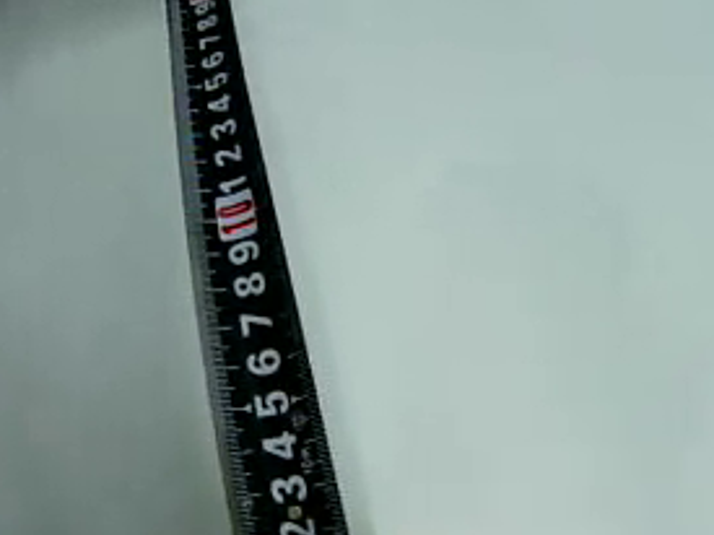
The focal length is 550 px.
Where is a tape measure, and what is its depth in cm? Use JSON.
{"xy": [266, 409], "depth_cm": 12.2}
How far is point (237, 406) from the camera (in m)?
0.123
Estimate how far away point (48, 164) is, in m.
0.161
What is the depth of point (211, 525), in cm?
13.2
